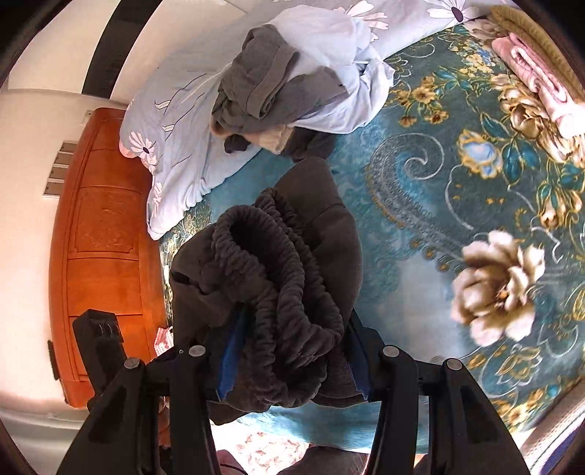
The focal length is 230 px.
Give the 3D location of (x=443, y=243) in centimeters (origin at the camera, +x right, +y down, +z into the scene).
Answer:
(22.1, -1.3, 27.7)

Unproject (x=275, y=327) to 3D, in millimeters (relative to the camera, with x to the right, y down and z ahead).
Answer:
(-8, 37, 106)

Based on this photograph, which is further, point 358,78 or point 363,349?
point 358,78

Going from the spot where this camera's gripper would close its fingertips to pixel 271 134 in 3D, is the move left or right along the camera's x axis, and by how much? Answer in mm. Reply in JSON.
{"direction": "left", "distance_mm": 46}

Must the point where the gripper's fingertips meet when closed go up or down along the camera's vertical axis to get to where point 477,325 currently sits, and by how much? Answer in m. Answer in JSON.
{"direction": "down", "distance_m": 0.069}

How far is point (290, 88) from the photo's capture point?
33.7 cm

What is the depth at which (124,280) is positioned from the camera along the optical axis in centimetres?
85.6

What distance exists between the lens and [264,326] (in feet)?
0.348

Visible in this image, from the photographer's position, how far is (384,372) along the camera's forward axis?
2.89 inches

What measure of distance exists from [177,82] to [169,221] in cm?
55.1

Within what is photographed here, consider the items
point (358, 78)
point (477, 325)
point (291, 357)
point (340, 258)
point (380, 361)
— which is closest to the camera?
point (380, 361)

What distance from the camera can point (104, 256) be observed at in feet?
2.598

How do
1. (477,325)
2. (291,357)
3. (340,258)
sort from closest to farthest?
(291,357)
(340,258)
(477,325)

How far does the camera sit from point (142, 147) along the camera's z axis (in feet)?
2.573

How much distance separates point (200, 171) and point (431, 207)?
23.80 inches

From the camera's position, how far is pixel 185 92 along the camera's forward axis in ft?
1.959

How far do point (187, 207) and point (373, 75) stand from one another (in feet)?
2.169

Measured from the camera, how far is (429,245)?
0.291 metres

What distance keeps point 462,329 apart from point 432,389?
26.6 cm

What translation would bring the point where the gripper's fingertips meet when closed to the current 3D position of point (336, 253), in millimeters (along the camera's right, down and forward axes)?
(25, -35, 6)

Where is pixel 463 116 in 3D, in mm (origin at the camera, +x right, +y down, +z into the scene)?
(287, -229, 244)

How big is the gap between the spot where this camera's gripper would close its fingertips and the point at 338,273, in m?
0.035

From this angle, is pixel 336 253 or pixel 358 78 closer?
pixel 336 253

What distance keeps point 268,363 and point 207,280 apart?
58mm

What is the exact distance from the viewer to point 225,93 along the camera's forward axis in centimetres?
45.9

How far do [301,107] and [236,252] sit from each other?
36.4cm

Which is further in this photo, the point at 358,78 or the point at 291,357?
the point at 358,78
